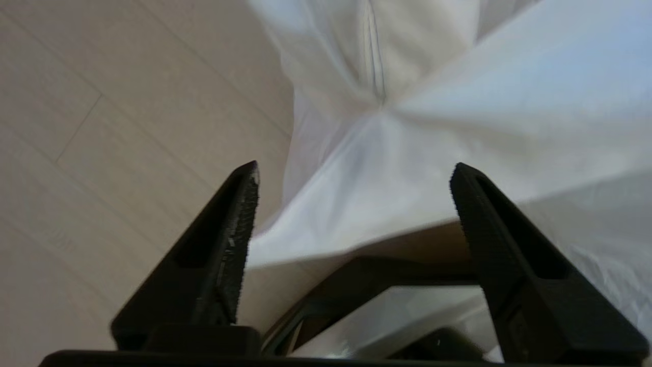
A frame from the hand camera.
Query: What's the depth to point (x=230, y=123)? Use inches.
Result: 28.0 inches.
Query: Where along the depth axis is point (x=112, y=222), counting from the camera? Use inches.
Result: 32.1 inches.
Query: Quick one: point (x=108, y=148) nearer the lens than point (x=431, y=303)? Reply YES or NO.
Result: NO.
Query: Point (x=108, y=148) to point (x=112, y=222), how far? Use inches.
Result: 7.5 inches.
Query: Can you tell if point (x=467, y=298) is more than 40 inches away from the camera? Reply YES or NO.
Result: NO.
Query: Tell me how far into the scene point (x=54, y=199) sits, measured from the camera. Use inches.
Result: 31.7 inches.
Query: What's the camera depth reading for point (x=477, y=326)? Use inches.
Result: 18.2 inches.
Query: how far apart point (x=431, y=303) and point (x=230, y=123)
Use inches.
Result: 20.7 inches.
